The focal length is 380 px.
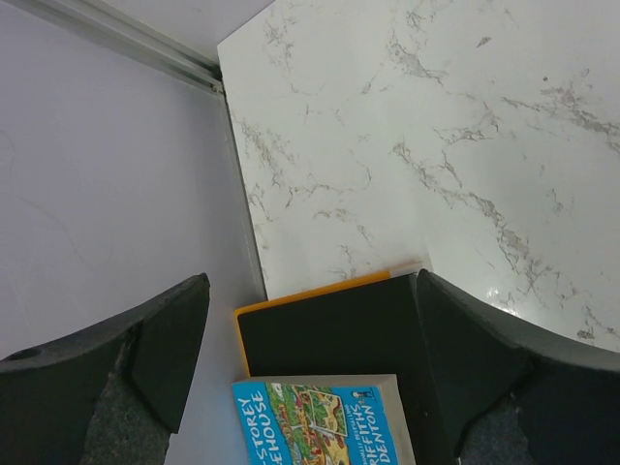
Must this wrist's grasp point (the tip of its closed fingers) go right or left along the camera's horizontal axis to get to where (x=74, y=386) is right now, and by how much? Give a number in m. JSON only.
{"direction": "left", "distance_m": 0.041}

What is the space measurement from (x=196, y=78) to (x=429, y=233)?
37.7cm

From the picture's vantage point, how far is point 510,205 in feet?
1.015

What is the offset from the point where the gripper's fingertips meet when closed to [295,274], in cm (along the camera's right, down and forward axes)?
(-2.0, 2.6, 27.1)

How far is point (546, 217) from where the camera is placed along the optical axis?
0.295m

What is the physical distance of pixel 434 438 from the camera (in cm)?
30.6

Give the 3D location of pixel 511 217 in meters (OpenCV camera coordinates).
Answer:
(0.160, -0.013, 0.309)

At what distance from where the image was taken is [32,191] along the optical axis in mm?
315

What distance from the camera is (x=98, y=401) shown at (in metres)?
0.074

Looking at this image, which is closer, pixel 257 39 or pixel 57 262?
pixel 57 262

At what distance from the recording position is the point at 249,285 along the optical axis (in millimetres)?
501

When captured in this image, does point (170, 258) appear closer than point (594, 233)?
No

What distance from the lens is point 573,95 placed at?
0.288m

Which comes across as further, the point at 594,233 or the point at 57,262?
the point at 57,262

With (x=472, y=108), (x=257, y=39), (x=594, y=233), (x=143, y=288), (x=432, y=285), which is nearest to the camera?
(x=432, y=285)

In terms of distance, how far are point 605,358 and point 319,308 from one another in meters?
0.323

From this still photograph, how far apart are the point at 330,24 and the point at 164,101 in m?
0.221

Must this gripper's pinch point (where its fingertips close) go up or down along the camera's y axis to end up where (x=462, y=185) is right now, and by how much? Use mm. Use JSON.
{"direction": "up", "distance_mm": 61}

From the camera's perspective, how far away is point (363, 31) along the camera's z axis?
1.259 feet

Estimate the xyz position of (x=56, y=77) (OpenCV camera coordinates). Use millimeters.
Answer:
(-248, -149, 360)

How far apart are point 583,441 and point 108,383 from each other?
8.7cm

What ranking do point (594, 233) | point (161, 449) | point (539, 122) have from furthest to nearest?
point (539, 122) → point (594, 233) → point (161, 449)

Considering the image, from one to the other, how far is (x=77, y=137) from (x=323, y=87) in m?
0.250

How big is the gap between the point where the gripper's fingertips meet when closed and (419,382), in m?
0.213

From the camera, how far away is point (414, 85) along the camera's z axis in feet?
1.162

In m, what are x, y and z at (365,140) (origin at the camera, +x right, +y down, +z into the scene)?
(0.050, -0.093, 0.379)
